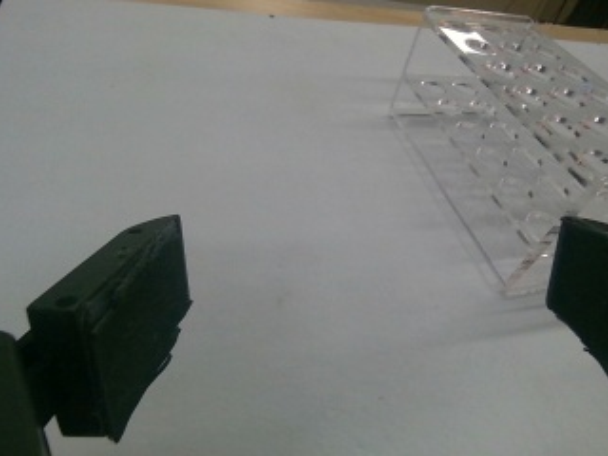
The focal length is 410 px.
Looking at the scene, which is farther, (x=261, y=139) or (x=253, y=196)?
(x=261, y=139)

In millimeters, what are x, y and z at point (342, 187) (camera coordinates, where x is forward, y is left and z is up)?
(230, -22, 23)

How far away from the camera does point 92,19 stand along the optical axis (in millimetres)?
315

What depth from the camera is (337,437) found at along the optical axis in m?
0.141

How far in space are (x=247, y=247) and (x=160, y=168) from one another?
0.069 meters

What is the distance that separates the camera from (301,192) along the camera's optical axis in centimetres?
22.2

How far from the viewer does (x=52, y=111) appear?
0.236 m

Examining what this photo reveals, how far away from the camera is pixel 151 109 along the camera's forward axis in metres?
0.251

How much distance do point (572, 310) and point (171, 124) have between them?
222 millimetres

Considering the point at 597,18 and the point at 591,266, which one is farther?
the point at 597,18

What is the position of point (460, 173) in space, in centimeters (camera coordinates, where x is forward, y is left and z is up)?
(25.5, -9.9, 3.4)

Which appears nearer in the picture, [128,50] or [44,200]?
[44,200]

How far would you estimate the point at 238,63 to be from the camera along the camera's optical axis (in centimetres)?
30.6

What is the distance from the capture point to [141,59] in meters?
0.288

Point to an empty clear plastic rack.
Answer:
(531, 105)

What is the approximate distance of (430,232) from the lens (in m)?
0.216

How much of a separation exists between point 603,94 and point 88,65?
0.305 metres

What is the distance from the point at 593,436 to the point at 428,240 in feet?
0.348
